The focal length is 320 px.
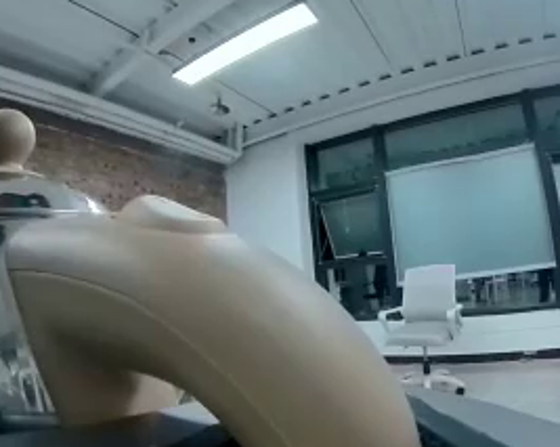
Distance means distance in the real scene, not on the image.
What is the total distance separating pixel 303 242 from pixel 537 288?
8.204ft

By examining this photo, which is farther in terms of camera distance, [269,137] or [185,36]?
[269,137]

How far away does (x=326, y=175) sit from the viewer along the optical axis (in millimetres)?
3835

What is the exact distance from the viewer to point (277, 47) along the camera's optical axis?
2544 mm

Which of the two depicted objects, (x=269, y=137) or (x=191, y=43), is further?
(x=269, y=137)

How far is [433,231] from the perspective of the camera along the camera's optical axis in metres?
2.95

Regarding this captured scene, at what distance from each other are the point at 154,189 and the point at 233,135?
1238 mm

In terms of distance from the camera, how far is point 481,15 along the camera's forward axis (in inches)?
77.29

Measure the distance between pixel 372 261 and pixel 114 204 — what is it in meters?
2.68

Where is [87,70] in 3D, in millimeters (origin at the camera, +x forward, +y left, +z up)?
(2629, 1796, 1370)

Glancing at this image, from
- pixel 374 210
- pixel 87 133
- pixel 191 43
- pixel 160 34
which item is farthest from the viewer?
pixel 374 210

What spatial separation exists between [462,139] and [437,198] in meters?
0.68

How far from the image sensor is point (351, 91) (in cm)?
322.8

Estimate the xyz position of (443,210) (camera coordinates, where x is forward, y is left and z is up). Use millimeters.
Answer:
(2912, -1631, 132)

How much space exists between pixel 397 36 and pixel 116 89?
8.754ft

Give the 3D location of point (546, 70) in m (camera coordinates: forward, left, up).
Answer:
(2.155, -2.408, 1.471)

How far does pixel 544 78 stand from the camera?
2262 millimetres

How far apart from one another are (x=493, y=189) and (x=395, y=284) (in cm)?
139.3

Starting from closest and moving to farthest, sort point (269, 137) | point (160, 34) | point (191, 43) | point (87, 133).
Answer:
point (160, 34) → point (191, 43) → point (87, 133) → point (269, 137)

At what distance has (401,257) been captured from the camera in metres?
3.12

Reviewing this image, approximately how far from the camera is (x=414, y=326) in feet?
6.92

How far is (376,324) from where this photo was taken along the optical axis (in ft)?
10.40

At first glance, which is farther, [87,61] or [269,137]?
[269,137]
